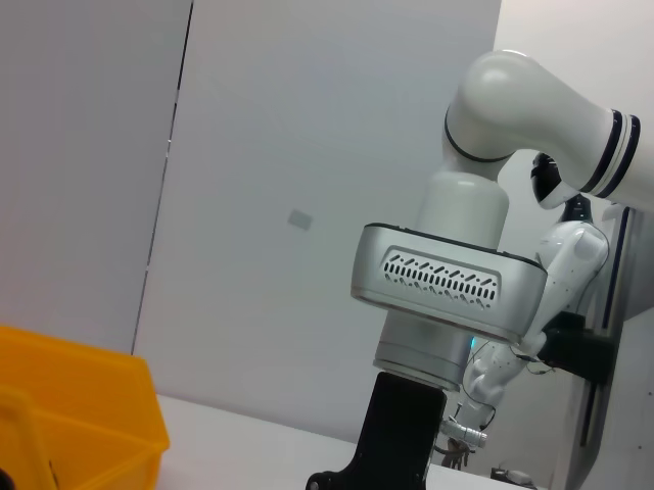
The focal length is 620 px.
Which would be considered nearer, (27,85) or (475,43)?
(27,85)

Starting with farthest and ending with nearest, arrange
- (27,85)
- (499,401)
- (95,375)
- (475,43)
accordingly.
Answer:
(499,401), (475,43), (27,85), (95,375)

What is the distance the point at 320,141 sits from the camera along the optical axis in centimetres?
80.2

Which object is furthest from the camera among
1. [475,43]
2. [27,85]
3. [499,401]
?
[499,401]

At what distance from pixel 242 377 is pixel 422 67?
45.8cm

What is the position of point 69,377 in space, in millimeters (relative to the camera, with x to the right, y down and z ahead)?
(-200, 104, 503)

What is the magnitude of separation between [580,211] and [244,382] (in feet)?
4.97

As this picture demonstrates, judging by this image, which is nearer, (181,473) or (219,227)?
(181,473)

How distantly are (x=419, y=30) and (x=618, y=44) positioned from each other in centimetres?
181.9

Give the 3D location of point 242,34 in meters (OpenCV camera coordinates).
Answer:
(-0.101, -0.279, 0.816)

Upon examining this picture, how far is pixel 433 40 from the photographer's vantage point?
777 millimetres

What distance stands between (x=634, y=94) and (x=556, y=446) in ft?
4.28

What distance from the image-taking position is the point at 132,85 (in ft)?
2.54

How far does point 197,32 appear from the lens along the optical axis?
0.82 m

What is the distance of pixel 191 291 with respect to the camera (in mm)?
831

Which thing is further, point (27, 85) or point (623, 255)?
point (623, 255)

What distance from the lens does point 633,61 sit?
2260 millimetres

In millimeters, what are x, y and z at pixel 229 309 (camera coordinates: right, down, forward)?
(-120, 82, 823)

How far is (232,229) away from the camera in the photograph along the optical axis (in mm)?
822

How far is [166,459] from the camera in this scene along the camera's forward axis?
2.017 feet

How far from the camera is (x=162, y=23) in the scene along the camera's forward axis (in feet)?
2.66

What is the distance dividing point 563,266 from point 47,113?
151.6 centimetres

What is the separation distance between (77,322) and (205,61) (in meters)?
0.37
